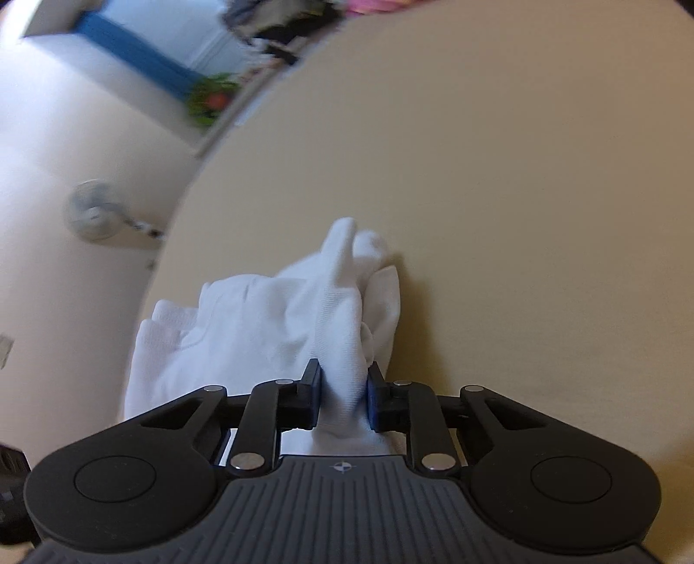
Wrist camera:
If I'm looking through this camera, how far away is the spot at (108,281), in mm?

Maybe 1715 mm.

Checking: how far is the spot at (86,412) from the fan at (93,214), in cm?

Around 118.1 cm.

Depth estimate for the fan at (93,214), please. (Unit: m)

The depth is 1.536 m.

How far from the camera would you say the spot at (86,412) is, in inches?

47.7 in from the camera.

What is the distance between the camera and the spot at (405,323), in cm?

About 26.1 cm from the camera.

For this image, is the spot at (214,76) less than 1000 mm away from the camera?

No

